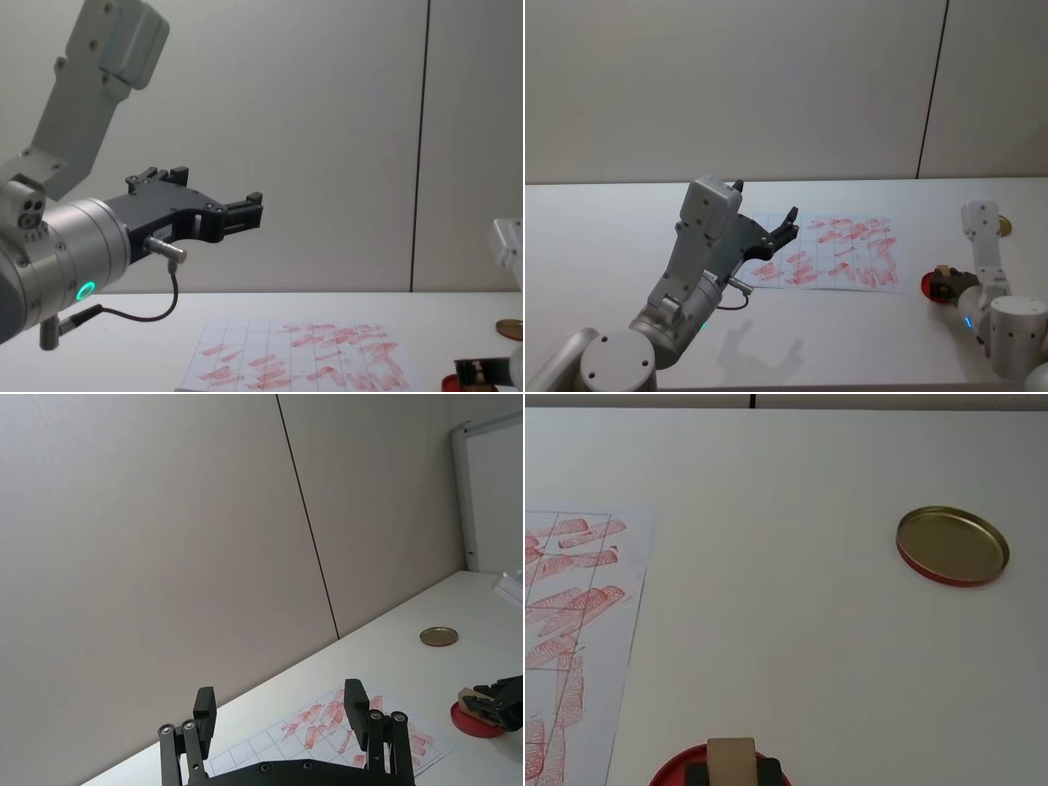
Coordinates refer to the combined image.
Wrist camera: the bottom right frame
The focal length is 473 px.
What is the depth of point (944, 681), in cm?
25.1
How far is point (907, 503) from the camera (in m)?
0.328
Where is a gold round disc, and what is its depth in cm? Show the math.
Position in the image: (952, 546)
Edge pixels: (897, 528), (1006, 564)
Span in pixels = √((1006 - 897)² + (564 - 528)²) = 115 px
Actual span ≈ 7.2 cm
Distance from the camera = focal length · actual span / span in pixels = 473 · 7.2 / 115 = 29.6 cm
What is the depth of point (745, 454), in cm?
34.7
